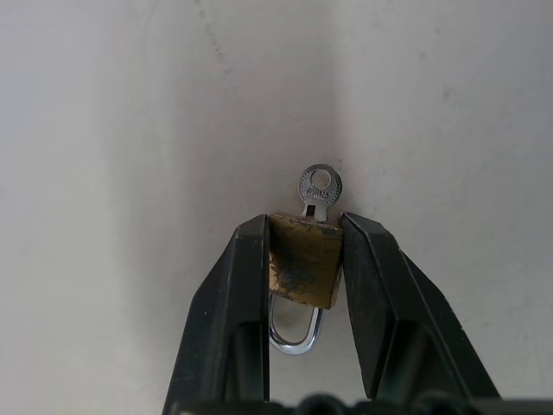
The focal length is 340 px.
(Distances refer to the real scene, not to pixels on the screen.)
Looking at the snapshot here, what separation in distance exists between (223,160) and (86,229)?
0.170 feet

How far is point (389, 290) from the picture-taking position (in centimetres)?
6.7

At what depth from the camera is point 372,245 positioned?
0.262 feet

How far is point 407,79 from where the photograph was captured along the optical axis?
0.306 ft

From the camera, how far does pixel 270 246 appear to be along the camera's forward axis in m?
0.101

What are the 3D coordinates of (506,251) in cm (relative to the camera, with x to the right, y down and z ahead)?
(6.5, 1.2, 9.5)

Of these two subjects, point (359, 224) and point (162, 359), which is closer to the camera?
point (359, 224)

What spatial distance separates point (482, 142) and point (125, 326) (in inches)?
4.86

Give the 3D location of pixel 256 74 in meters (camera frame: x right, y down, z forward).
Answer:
(-0.006, -0.039, 0.098)

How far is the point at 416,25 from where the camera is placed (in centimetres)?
9.1

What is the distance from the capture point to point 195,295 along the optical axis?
0.073 metres

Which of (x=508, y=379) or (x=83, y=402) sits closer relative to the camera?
(x=508, y=379)

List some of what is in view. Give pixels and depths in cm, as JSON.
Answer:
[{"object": "key", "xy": [320, 186], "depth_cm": 9.9}, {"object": "brass padlock", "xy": [302, 264], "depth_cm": 9.9}]

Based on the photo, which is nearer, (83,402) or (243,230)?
(243,230)

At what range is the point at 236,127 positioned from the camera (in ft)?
0.330

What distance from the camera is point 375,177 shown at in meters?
0.097

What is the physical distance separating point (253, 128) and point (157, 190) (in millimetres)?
36

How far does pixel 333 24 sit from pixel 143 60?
0.188ft
